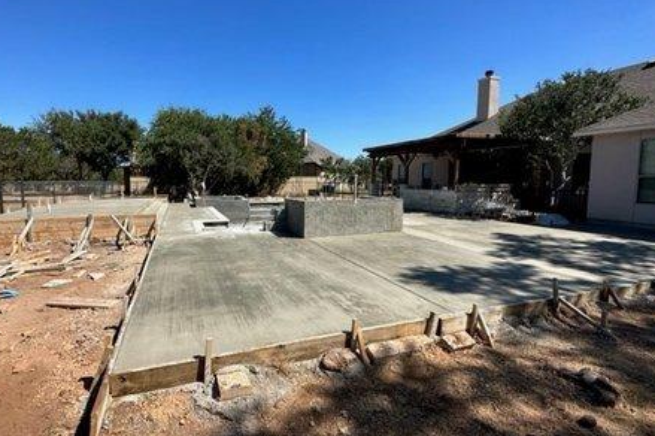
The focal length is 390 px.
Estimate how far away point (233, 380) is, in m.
2.892
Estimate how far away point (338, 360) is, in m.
3.285
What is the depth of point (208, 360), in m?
3.004
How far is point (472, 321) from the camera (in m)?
3.830
